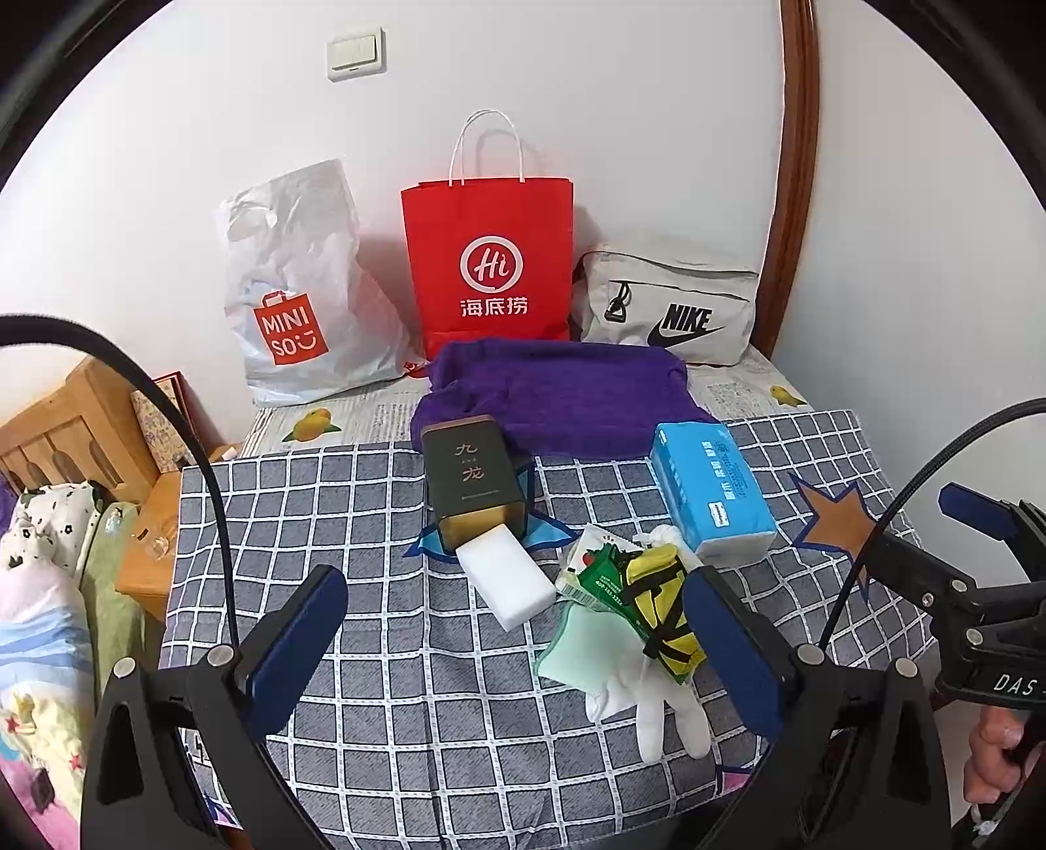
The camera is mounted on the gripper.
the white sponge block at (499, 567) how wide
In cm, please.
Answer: Approximately 5.1 cm.
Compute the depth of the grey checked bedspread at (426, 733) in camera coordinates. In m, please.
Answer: Approximately 0.239 m.
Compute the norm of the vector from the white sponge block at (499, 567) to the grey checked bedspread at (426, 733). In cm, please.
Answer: Approximately 14.8 cm.
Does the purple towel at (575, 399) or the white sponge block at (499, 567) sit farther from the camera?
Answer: The purple towel.
